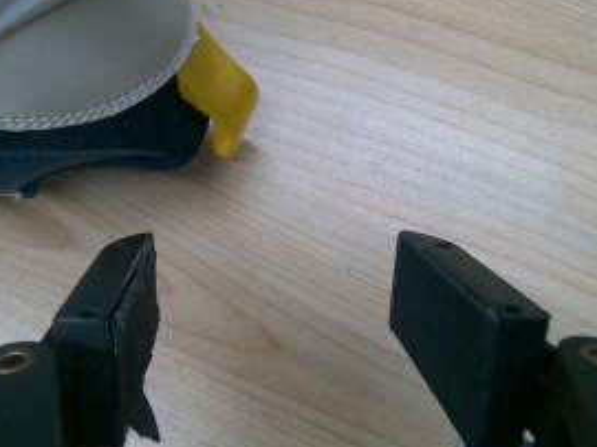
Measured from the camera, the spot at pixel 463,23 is 187 mm away.
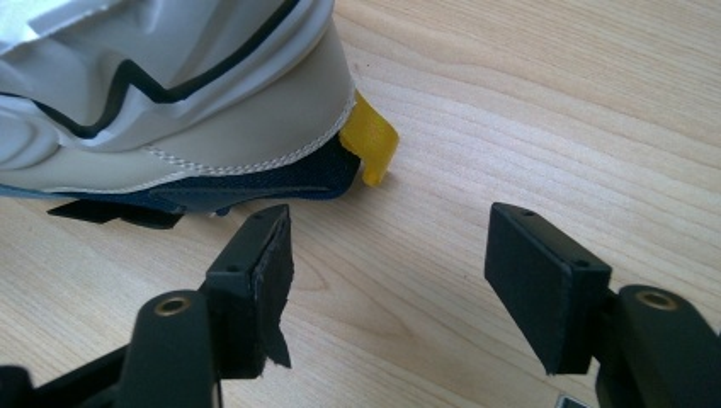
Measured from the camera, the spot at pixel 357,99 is 127 mm away.
